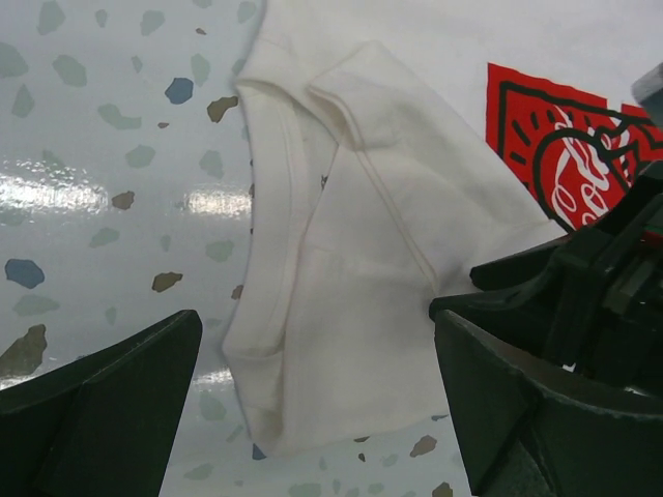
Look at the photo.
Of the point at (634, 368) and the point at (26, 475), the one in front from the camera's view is the point at (26, 475).
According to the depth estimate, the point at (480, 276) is 25.8cm from the camera.
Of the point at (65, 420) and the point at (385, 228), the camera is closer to the point at (65, 420).
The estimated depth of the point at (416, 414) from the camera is 26.0cm.
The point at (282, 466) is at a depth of 22.5cm.
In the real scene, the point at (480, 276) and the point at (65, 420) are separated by 23.3cm, point to point.
